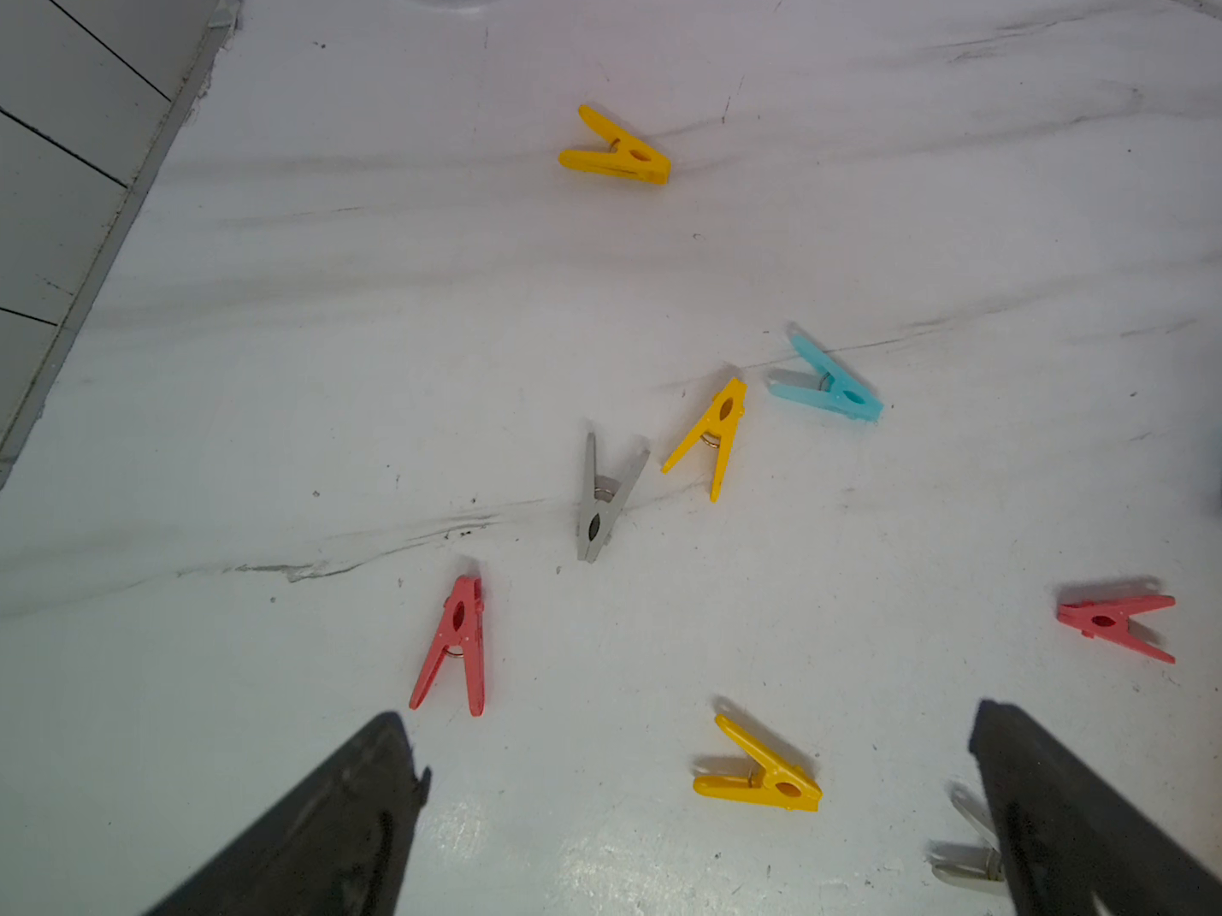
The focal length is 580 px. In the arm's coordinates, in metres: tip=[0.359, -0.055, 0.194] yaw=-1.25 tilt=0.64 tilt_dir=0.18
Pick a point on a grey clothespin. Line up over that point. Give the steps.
Grey clothespin: pixel (604, 493)
Going straight down, the gripper lands at: (637, 584)
Error right in the picture: about -0.016 m
Error up in the picture: about 0.039 m
Picture right, in the arm's axes = (cos(yaw), sin(yaw)) = (cos(-1.25), sin(-1.25)) = (0.315, -0.949)
Picture up, in the arm's axes = (-sin(yaw), cos(yaw)) = (0.949, 0.315)
Move = error right * picture right + error up * picture up = -0.016 * (0.315, -0.949) + 0.039 * (0.949, 0.315) = (0.032, 0.027) m
Goal = tip + move = (0.359, -0.055) + (0.032, 0.027) = (0.391, -0.028) m
Distance to move = sqrt(0.032^2 + 0.027^2) = 0.042 m
Lined up before the move (within 0.02 m)? 0.042 >= 0.02, so no
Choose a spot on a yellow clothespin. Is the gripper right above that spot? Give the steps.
Yellow clothespin: pixel (632, 158)
Going straight down, the gripper lands at: (637, 584)
Error right in the picture: about -0.005 m
Error up in the picture: about 0.198 m
Picture right, in the arm's axes = (cos(yaw), sin(yaw)) = (cos(-1.25), sin(-1.25)) = (0.315, -0.949)
Picture up, in the arm's axes = (-sin(yaw), cos(yaw)) = (0.949, 0.315)
Move = error right * picture right + error up * picture up = -0.005 * (0.315, -0.949) + 0.198 * (0.949, 0.315) = (0.186, 0.067) m
Goal = tip + move = (0.359, -0.055) + (0.186, 0.067) = (0.545, 0.012) m
Distance to move = sqrt(0.186^2 + 0.067^2) = 0.198 m
Lined up (within 0.02 m)? 0.198 >= 0.02, so no
